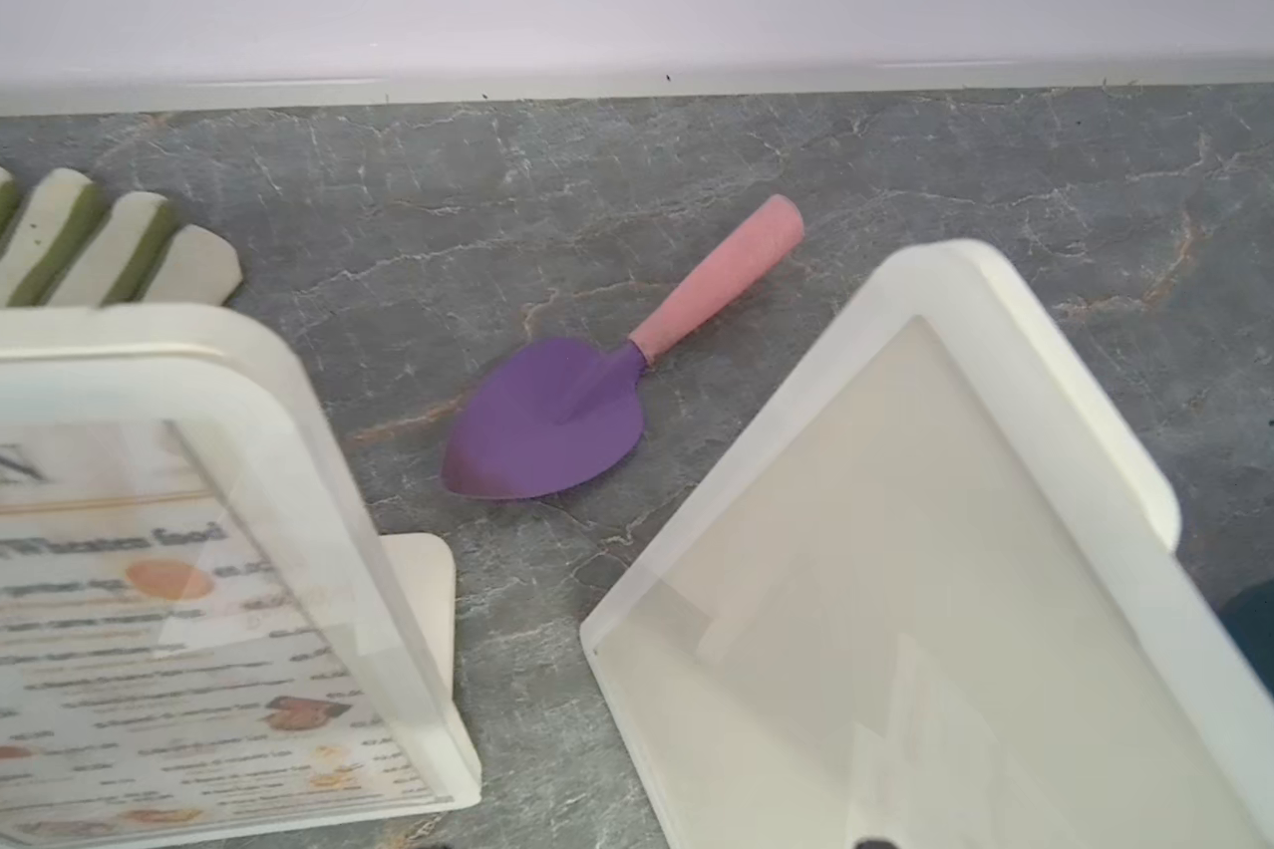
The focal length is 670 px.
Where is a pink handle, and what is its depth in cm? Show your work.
Position in the image: (765, 236)
Endpoints: (642, 352), (796, 209)
Size in the image = √((796 − 642)² + (352 − 209)²) = 210 px
Actual size ≈ 10.2 cm
Distance = focal length × actual size ÷ size in the image = 670 × 10.2 ÷ 210 = 32.5 cm
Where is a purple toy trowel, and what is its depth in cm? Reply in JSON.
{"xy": [545, 427], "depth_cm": 32.0}
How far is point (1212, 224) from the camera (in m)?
0.417
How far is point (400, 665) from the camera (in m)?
0.165
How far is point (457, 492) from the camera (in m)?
0.298
